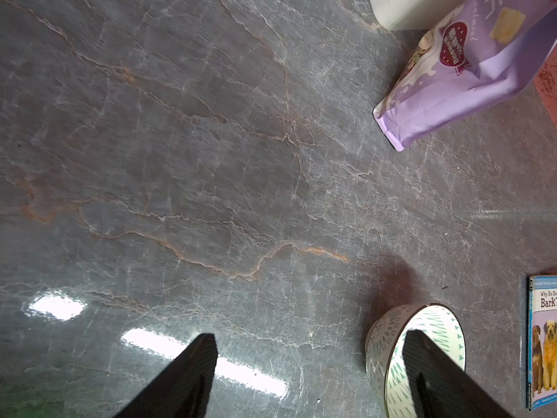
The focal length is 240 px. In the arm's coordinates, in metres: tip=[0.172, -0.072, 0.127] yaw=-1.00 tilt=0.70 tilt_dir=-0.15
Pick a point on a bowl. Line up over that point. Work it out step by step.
Bowl: pixel (431, 319)
Spot straight below the gripper: (241, 277)
Offset right in the image ~ 0.194 m
Offset up in the image ~ -0.057 m
Image right, in the arm's axes = (cos(yaw), sin(yaw)) = (cos(-1.00), sin(-1.00)) = (0.540, -0.841)
Image up, in the arm's axes = (-sin(yaw), cos(yaw)) = (0.841, 0.540)
Move = offset right * image right + offset up * image up = 0.194 * (0.540, -0.841) + (-0.057) * (0.841, 0.540) = (0.057, -0.194) m
Goal = tip + move = (0.172, -0.072) + (0.057, -0.194) = (0.229, -0.266) m
Length of the move = sqrt(0.057**2 + (-0.194)**2) = 0.202 m
Lined up before moving (within 0.02 m)? 0.202 >= 0.02, so no
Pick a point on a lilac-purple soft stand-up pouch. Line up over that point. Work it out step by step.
Lilac-purple soft stand-up pouch: pixel (480, 56)
Spot straight below the gripper: (241, 277)
Offset right in the image ~ 0.160 m
Offset up in the image ~ 0.166 m
Image right, in the arm's axes = (cos(yaw), sin(yaw)) = (cos(-1.00), sin(-1.00)) = (0.540, -0.841)
Image up, in the arm's axes = (-sin(yaw), cos(yaw)) = (0.841, 0.540)
Move = offset right * image right + offset up * image up = 0.160 * (0.540, -0.841) + 0.166 * (0.841, 0.540) = (0.226, -0.045) m
Goal = tip + move = (0.172, -0.072) + (0.226, -0.045) = (0.398, -0.117) m
Length of the move = sqrt(0.226**2 + (-0.045)**2) = 0.230 m
Lined up before moving (within 0.02 m)? 0.230 >= 0.02, so no
